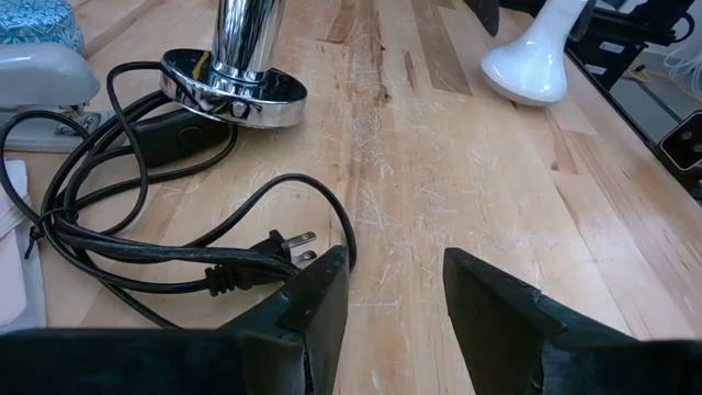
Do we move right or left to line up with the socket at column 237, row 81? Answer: left
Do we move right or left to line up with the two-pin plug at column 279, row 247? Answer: left
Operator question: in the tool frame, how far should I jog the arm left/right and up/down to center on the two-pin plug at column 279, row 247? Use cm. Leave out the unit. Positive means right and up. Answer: [-4.5, -2.0]
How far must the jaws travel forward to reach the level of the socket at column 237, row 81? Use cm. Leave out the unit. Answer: 14.6
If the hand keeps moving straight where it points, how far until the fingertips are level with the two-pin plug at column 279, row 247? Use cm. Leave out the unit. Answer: 4.9
